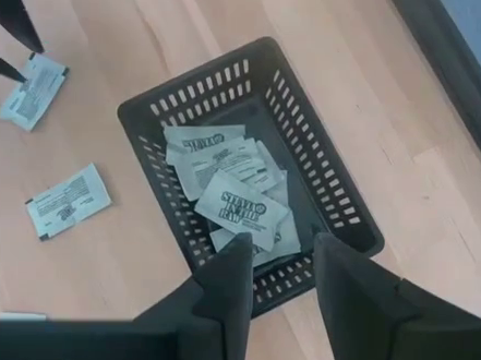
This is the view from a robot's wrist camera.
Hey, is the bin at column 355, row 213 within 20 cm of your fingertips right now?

yes

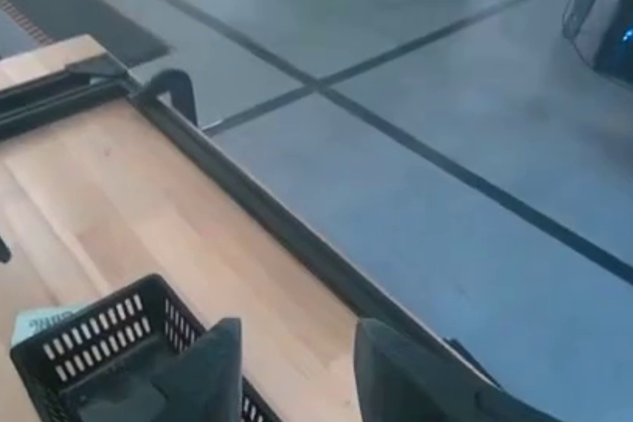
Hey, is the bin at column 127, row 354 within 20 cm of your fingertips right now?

no

